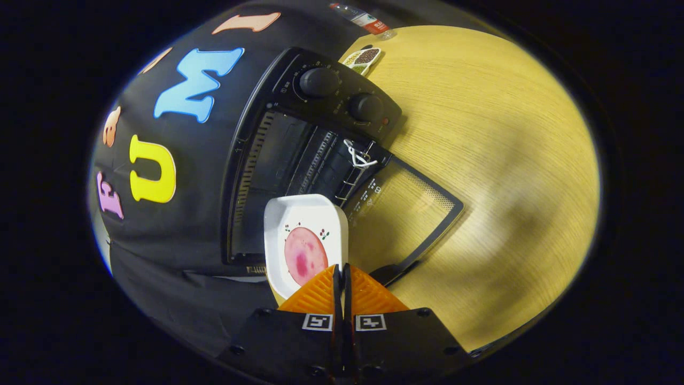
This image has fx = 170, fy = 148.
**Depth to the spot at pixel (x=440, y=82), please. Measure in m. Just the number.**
0.164

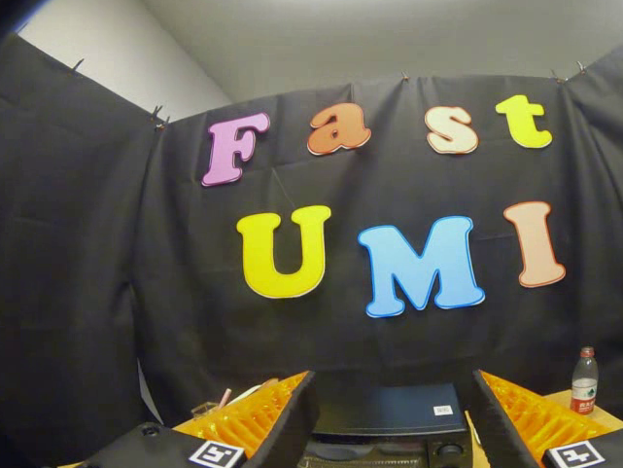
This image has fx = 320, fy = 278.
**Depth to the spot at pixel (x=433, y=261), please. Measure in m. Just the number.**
0.851

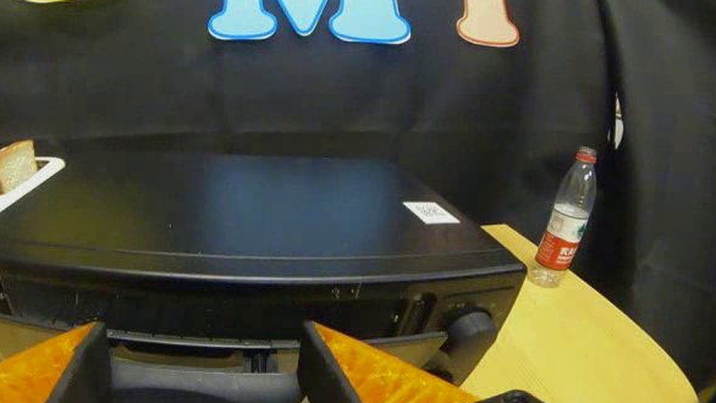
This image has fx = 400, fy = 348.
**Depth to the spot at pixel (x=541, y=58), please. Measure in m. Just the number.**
0.772

